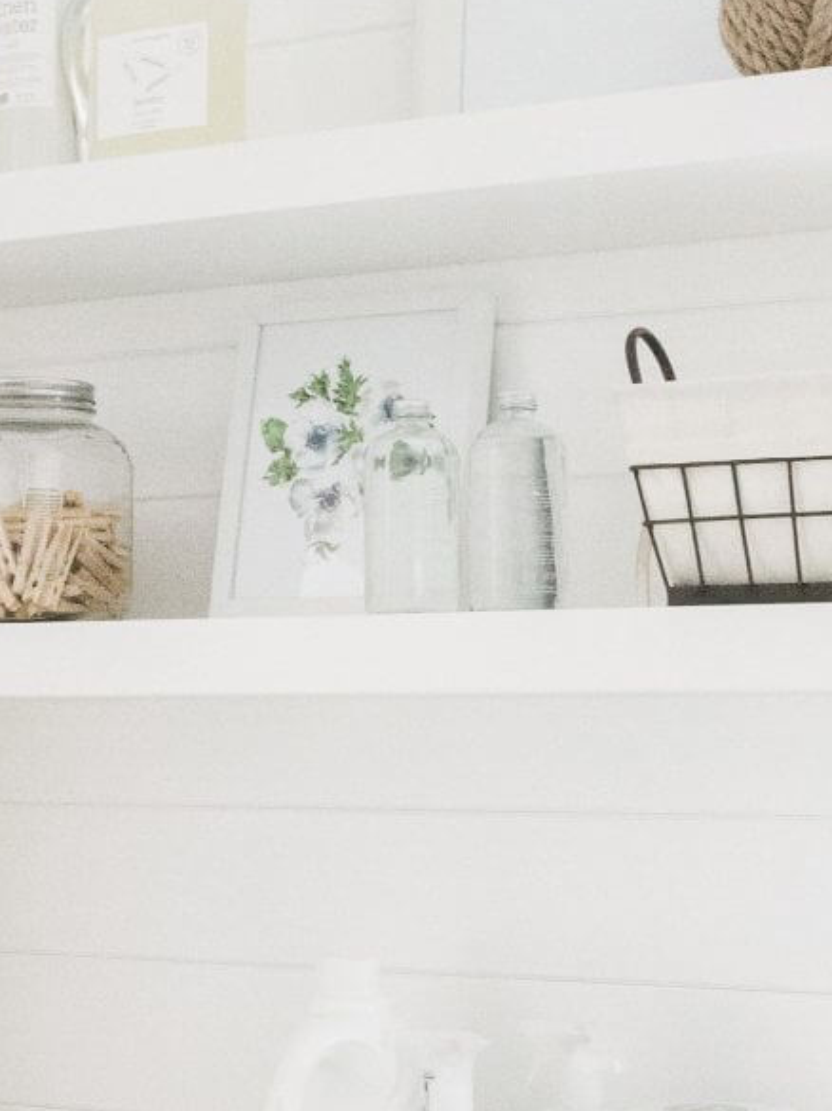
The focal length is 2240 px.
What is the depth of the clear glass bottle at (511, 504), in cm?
149.7
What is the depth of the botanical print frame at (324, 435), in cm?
164.9
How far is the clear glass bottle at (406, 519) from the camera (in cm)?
150.4
